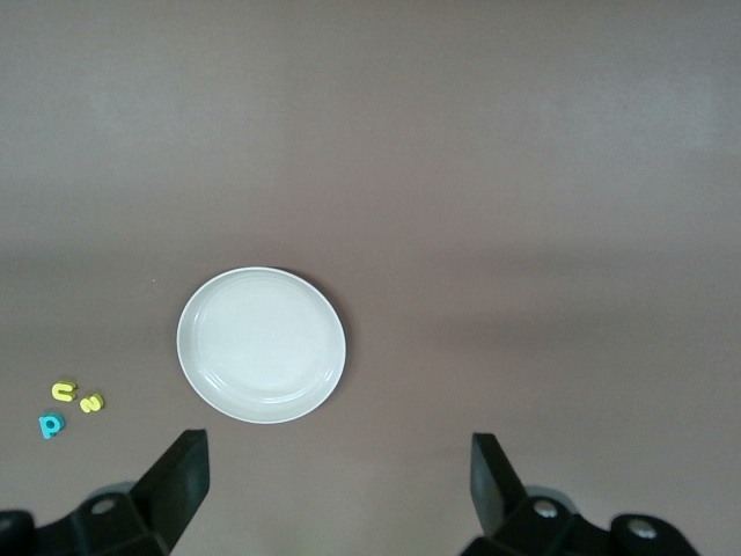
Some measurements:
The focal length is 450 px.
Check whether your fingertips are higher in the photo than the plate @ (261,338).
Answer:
no
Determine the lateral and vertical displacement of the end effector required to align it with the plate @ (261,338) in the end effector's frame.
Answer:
left 12 centimeters, down 6 centimeters
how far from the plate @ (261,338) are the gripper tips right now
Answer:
41 centimeters
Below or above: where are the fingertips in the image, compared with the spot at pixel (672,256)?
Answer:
below
